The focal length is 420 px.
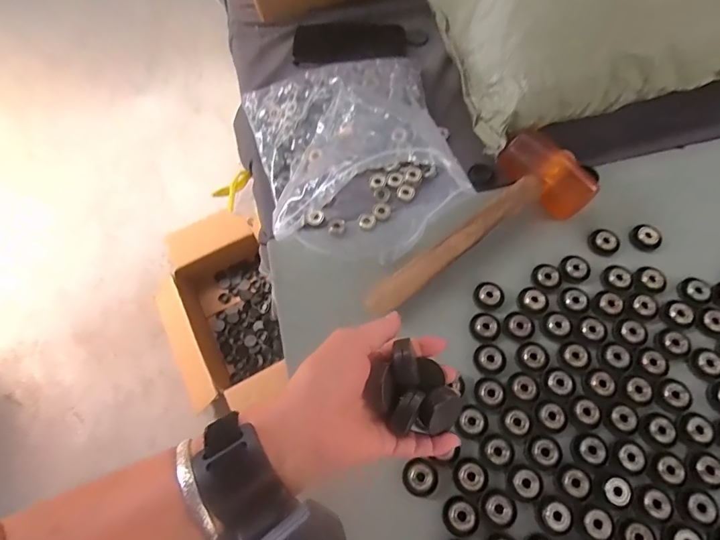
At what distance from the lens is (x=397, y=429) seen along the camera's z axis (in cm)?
27.9

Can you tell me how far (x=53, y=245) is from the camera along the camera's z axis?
130.4 centimetres

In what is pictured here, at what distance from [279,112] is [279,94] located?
32 mm

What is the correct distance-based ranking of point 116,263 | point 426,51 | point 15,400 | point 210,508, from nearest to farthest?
point 210,508 < point 426,51 < point 15,400 < point 116,263

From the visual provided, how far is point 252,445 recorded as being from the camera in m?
0.225

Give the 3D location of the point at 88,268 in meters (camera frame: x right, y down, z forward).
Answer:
(-0.864, -0.003, 1.327)

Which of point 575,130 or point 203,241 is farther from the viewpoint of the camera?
point 203,241

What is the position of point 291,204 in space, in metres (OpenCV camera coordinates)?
(-0.071, -0.068, 0.433)

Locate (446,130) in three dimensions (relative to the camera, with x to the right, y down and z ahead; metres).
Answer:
(0.113, -0.183, 0.547)

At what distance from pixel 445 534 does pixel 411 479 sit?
2.05 inches

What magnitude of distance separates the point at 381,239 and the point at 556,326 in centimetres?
21.3

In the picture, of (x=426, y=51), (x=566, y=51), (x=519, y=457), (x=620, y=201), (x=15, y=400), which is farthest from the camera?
(x=15, y=400)

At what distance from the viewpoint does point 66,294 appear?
51.62 inches

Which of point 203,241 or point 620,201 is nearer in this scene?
point 620,201

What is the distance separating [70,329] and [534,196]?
130.0 cm

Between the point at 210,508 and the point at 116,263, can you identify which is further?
the point at 116,263

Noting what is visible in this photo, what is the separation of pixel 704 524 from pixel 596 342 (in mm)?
171

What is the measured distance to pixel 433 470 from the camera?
388 mm

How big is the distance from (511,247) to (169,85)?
65.63 inches

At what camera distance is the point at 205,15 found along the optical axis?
1704 millimetres

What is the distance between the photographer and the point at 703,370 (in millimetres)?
420

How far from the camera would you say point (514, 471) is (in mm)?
386

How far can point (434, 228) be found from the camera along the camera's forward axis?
45.4 cm
